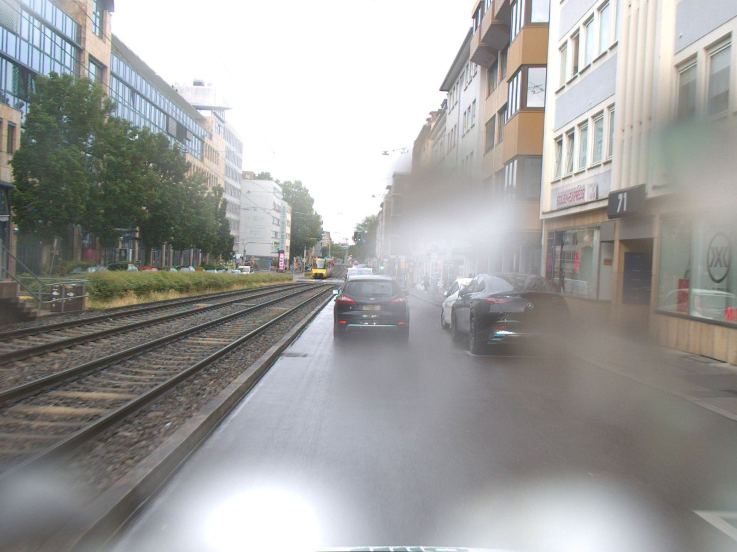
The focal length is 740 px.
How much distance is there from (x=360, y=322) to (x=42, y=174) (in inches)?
1116

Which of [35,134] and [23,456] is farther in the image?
[35,134]

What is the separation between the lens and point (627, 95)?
18558 millimetres

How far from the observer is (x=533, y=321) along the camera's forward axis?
46.5ft

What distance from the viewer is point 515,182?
2713cm

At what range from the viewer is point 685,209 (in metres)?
15.1

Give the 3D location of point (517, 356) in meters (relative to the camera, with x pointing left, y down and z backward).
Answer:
(-2.87, 1.49, -14.32)

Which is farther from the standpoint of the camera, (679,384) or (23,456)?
(679,384)

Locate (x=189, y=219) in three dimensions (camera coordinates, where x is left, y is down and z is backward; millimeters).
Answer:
(16811, -5079, -69847)

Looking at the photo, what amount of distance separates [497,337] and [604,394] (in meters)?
4.30

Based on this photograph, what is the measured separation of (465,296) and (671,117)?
19.1 feet

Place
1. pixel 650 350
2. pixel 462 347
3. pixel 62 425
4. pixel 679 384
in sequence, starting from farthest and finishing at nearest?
pixel 462 347 > pixel 650 350 > pixel 679 384 > pixel 62 425

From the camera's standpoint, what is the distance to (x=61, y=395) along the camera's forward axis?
8925 millimetres

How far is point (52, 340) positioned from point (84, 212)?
26.8 metres

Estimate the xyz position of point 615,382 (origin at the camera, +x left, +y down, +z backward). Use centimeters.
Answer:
(-370, 152, -1114)

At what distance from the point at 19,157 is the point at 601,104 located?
30.1 metres

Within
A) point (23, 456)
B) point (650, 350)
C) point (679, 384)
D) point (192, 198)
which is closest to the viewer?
point (23, 456)

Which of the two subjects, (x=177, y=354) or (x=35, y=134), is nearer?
(x=177, y=354)

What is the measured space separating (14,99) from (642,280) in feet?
123

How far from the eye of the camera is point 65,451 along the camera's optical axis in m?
6.08

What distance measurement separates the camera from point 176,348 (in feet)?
47.7

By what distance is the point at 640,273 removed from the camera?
18.2 meters

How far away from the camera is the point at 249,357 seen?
1257 centimetres
